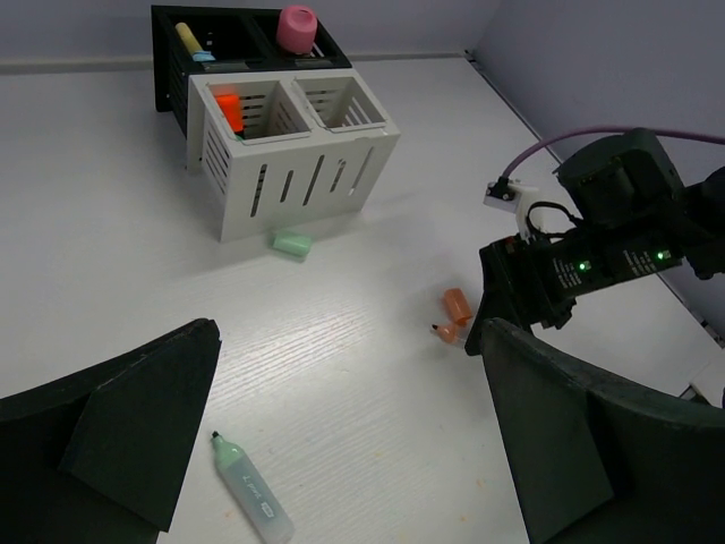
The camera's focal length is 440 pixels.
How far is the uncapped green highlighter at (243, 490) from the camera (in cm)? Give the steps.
True span ≈ 2.4 cm
Endpoints: (234, 497), (261, 479)
Apparent span = sqrt((261 - 234)^2 + (497 - 479)^2) = 32 px
Depth = focal length * true span / apparent span = 440 * 2.4 / 32 = 33.0 cm
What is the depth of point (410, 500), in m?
0.400
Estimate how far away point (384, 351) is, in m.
0.473
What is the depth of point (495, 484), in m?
0.435
